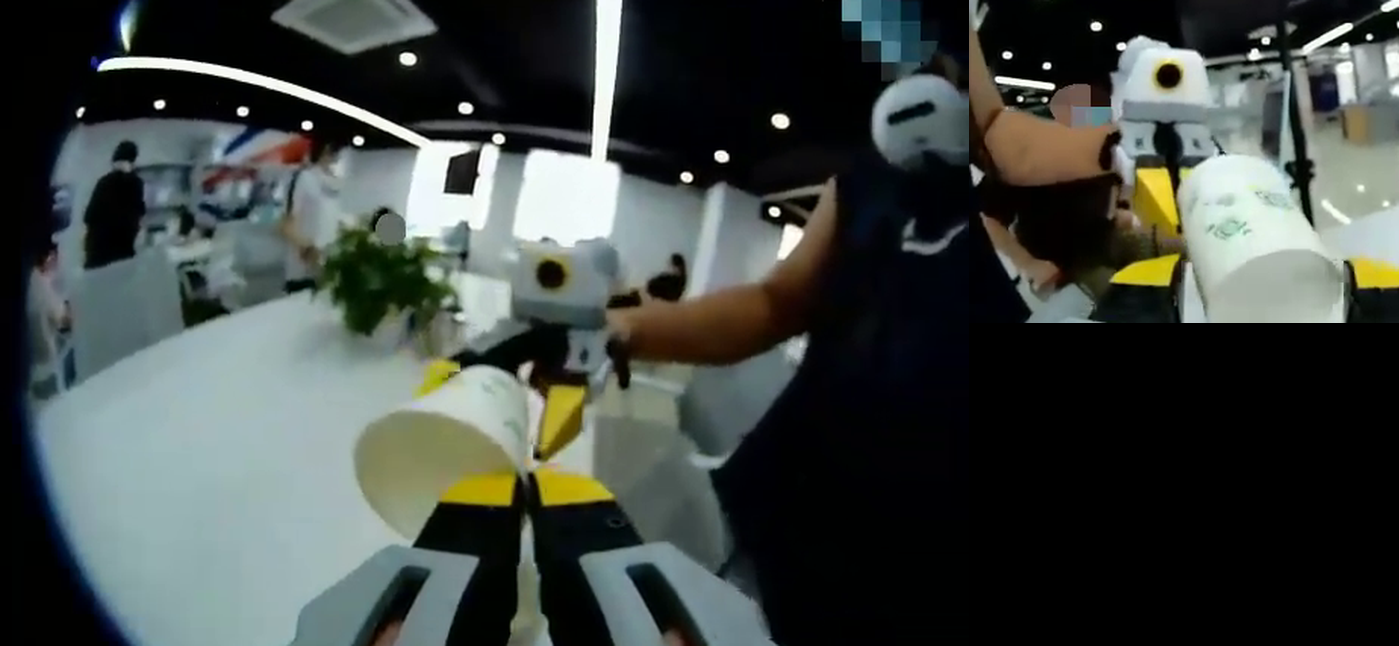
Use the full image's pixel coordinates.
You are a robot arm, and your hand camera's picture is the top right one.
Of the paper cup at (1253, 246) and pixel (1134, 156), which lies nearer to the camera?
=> The paper cup at (1253, 246), by the look of it.
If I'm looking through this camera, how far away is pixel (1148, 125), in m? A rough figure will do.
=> It's 0.26 m away.
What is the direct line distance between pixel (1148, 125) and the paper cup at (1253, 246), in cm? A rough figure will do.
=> Close to 18 cm.
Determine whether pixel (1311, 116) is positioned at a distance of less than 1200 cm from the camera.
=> yes
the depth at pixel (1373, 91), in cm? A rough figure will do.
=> I'd estimate 465 cm.
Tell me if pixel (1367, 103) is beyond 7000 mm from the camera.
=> no
